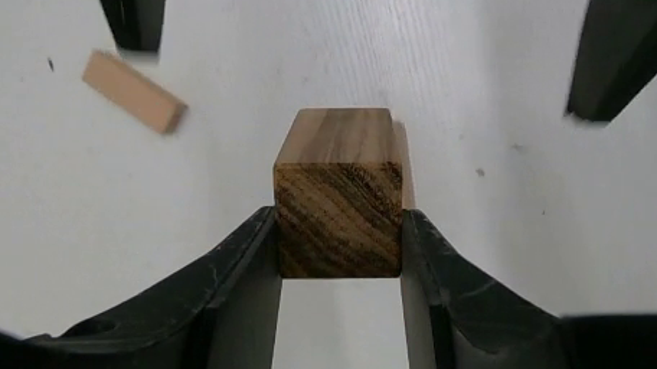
Estimate the block at pixel (339, 165)'s real width, not how big it looks in the image. (Unit: inches) Just the number. -> 1.2
How far away does the block at pixel (339, 165) sit from the point where this was shot? (Unit: inches) Just the number. -> 5.1
